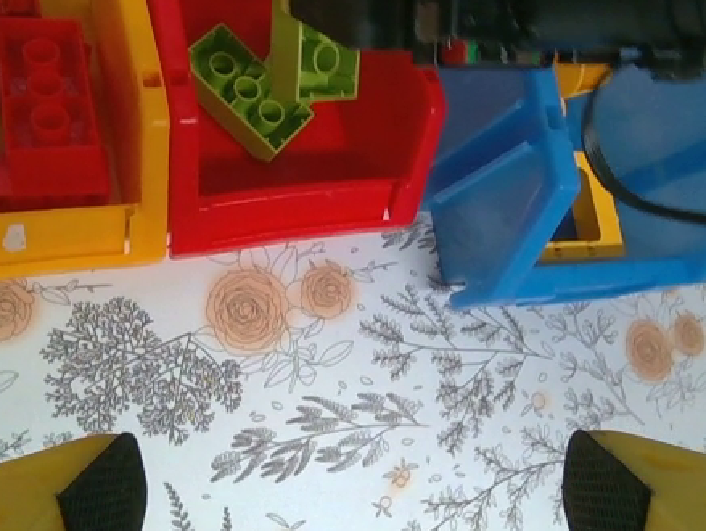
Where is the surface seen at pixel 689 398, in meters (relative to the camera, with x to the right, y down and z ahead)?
(0.215, 0.085, 0.407)

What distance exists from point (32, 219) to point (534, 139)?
0.647 ft

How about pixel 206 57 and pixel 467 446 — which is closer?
pixel 206 57

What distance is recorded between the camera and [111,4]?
9.41 inches

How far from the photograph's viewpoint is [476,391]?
342 mm

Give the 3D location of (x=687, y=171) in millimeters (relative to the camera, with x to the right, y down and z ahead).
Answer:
(186, -53, 348)

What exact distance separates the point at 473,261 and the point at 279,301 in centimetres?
9.7

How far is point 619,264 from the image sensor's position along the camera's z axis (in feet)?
1.08

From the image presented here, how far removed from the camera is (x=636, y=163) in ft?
1.23

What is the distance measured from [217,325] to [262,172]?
0.262 ft

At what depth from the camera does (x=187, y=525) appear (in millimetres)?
267

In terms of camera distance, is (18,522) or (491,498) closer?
(18,522)

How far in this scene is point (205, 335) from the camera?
0.944 ft

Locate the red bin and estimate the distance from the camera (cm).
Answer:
(288, 192), 27.1 cm

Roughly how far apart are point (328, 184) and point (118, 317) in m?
0.11

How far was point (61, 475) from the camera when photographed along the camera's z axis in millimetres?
77

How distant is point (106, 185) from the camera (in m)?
0.25

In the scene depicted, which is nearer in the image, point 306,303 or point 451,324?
point 306,303
